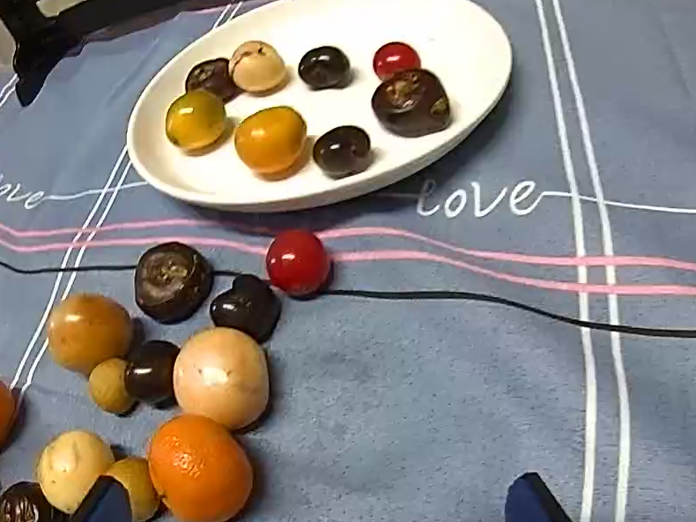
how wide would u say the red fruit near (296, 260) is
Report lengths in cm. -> 3.0
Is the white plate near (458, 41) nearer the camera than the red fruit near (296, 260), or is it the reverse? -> red fruit
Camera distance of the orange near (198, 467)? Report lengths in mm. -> 189
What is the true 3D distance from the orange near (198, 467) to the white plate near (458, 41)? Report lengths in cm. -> 31.8
